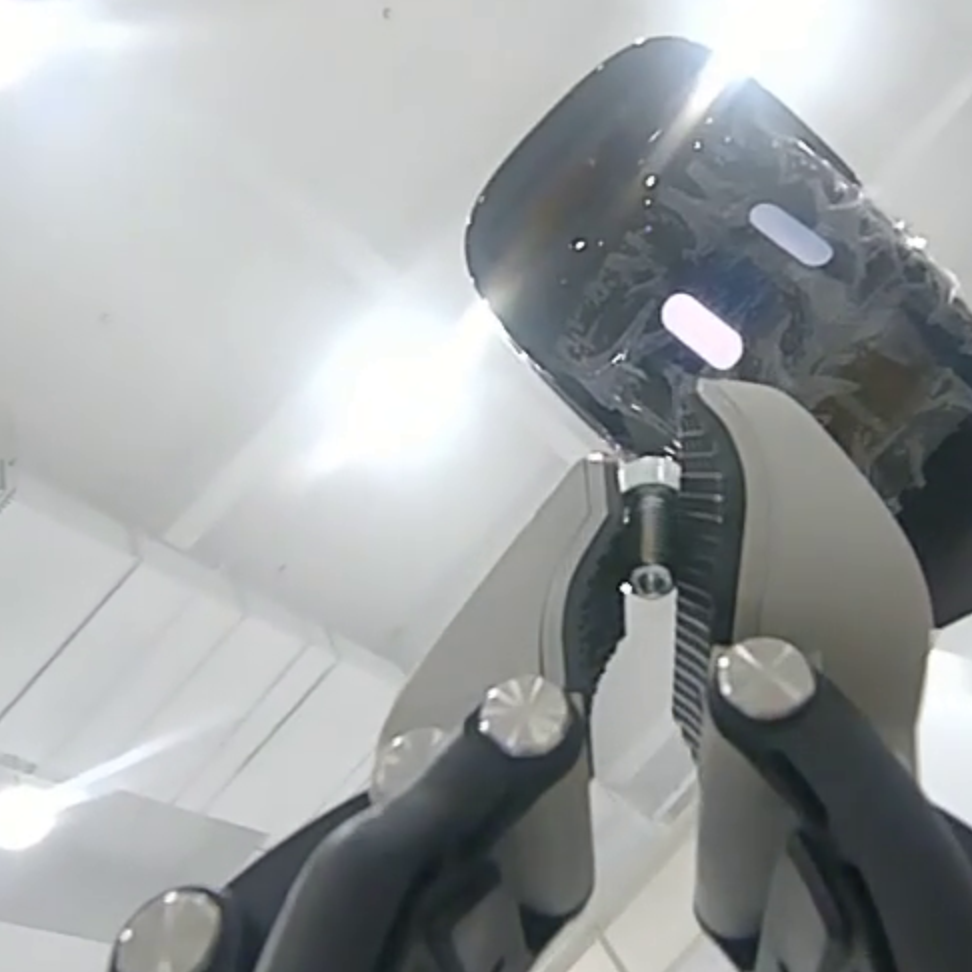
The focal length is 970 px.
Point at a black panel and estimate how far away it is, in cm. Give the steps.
Position in the image: (713, 261)
Edge pixels: (542, 120), (912, 490)
Span in the image = √((912 − 542)² + (490 − 120)²) = 523 px
Real span ≈ 20.5 cm
Depth = focal length × real span ÷ span in the image = 970 × 20.5 ÷ 523 = 38.0 cm
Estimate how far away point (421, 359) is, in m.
3.787
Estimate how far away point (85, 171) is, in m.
3.120
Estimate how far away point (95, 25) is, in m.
2.938
